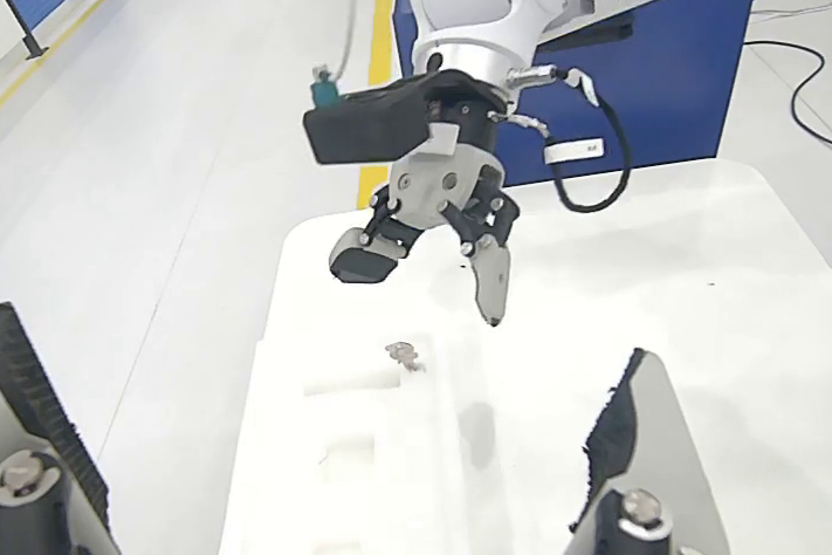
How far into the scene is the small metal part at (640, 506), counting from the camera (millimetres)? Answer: 83 mm
